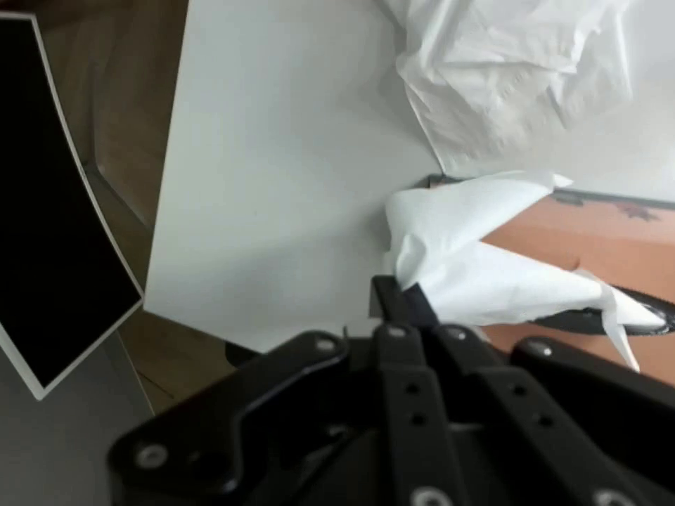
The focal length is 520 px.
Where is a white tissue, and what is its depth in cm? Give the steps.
Position in the image: (512, 65)
Endpoints: (406, 88), (629, 88)
Apparent span = 629 - 406 = 223 px
Real span ≈ 18.6 cm
Depth = focal length · real span / apparent span = 520 · 18.6 / 223 = 43.4 cm
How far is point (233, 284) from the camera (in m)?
0.60
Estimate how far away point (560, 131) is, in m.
0.46
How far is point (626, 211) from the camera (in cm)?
41.7
